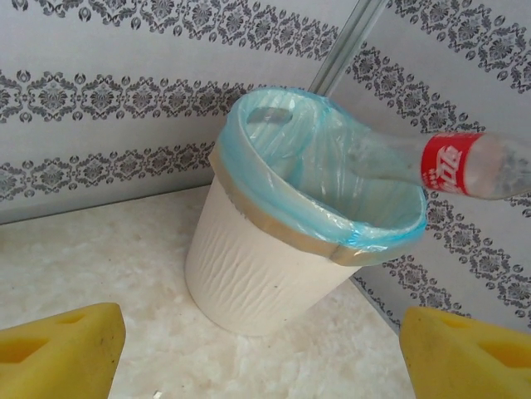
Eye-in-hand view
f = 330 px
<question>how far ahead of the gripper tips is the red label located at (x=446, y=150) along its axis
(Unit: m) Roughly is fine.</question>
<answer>Roughly 0.24 m</answer>
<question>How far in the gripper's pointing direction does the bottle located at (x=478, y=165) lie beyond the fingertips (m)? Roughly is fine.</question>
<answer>Roughly 0.21 m</answer>
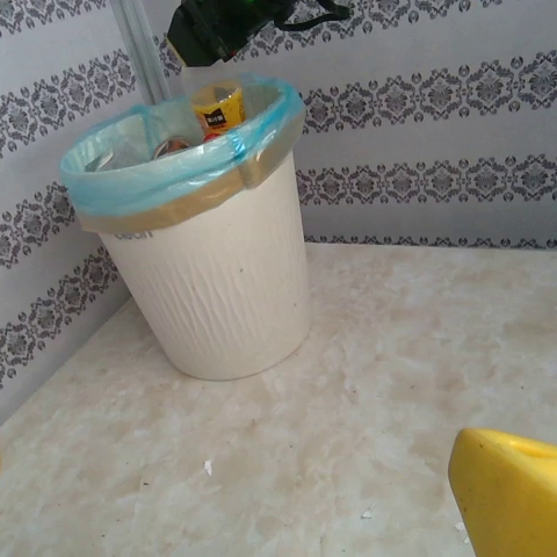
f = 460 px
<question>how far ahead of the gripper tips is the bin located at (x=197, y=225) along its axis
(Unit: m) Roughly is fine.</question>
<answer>Roughly 0.36 m</answer>
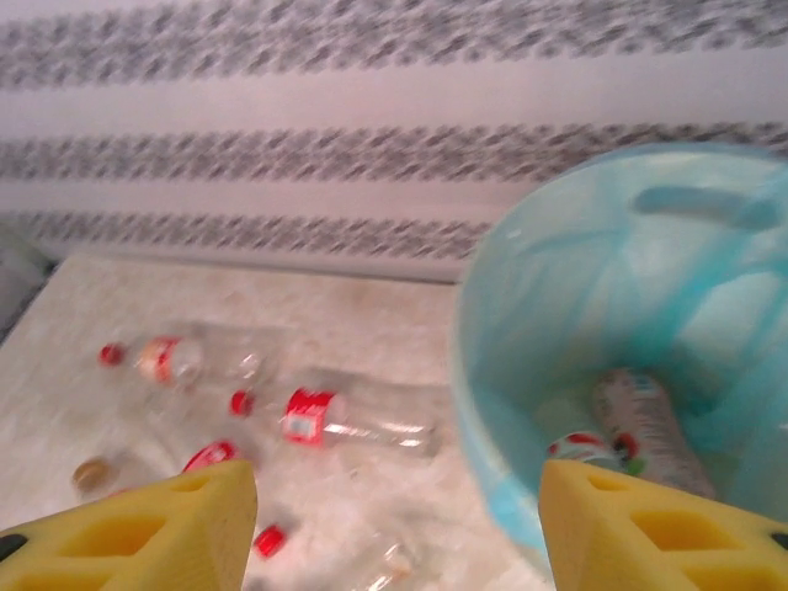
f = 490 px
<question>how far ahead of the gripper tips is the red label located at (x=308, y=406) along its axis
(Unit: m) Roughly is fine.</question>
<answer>Roughly 0.35 m</answer>
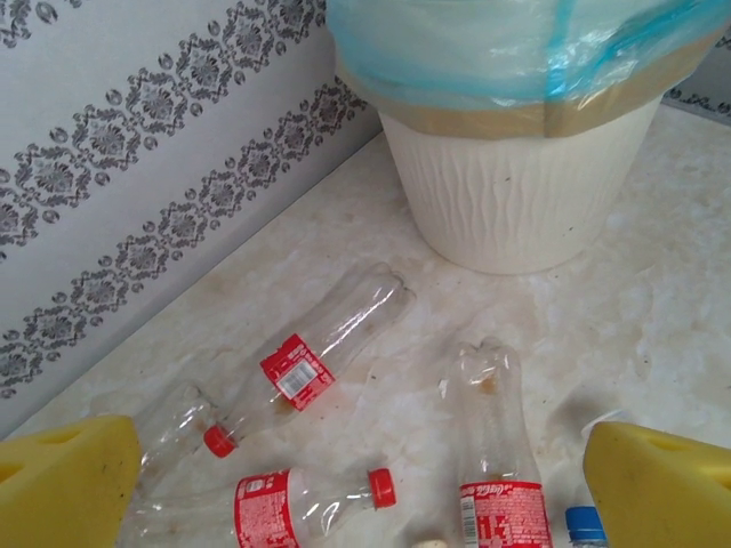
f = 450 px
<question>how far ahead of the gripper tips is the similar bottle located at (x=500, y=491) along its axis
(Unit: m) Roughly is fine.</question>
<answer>Roughly 0.15 m</answer>
